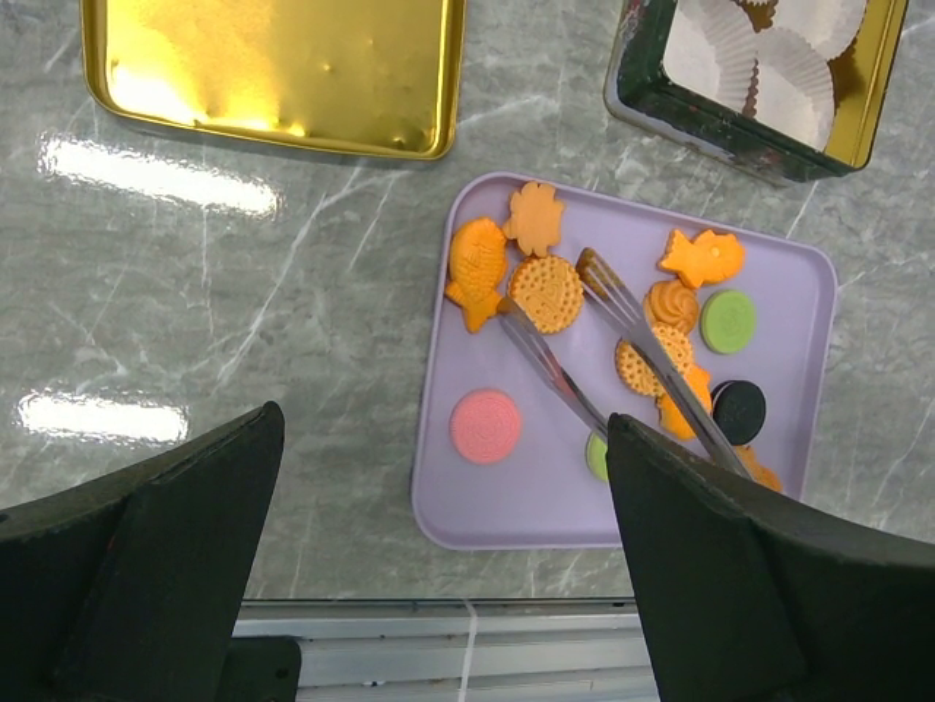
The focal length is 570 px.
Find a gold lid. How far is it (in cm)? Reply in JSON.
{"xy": [278, 65], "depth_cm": 28.6}
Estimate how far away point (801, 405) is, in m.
0.43
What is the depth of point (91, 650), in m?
0.07
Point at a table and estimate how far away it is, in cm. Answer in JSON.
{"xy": [219, 322], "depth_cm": 29.2}
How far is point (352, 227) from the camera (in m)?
0.31
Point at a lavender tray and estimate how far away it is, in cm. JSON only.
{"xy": [497, 515], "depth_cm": 35.5}
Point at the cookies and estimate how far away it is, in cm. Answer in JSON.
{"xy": [548, 294], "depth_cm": 33.9}
